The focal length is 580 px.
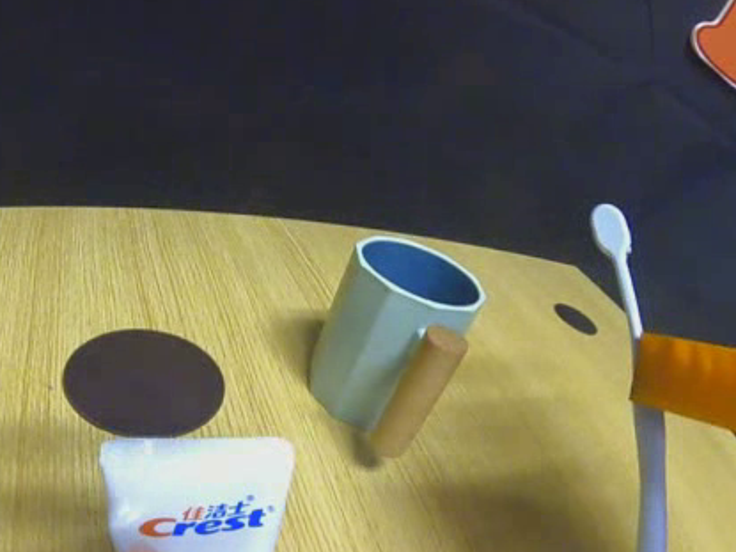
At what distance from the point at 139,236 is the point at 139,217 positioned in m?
0.044

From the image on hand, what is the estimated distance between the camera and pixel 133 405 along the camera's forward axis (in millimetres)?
309

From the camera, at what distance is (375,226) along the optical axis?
63.9 cm

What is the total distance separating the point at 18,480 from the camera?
0.231 metres

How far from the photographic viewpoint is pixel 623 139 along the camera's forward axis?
65.4cm

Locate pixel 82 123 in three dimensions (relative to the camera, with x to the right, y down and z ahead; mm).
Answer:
(-222, -160, 423)

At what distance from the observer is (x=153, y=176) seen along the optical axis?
0.495 meters

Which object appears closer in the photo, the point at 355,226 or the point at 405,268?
the point at 405,268

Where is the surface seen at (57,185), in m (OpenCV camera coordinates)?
(-0.269, -0.108, 0.459)

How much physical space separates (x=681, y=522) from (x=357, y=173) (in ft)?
1.609

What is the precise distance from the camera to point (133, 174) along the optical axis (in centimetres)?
48.6

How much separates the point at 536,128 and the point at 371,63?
0.715 feet

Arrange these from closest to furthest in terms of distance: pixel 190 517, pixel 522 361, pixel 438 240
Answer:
pixel 190 517 → pixel 522 361 → pixel 438 240

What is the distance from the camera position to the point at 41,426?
0.269 meters

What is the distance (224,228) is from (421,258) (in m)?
0.239

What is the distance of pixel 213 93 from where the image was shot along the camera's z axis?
0.452 meters

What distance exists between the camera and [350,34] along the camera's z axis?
0.451 meters

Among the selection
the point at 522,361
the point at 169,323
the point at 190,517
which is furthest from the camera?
the point at 522,361

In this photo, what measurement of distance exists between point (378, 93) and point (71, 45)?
26.5 centimetres

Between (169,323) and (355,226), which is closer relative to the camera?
(169,323)

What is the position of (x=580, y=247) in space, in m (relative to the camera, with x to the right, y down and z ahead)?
(0.306, -0.062, 0.780)

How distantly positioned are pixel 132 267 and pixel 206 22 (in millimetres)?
244

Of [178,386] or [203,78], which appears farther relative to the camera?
[203,78]
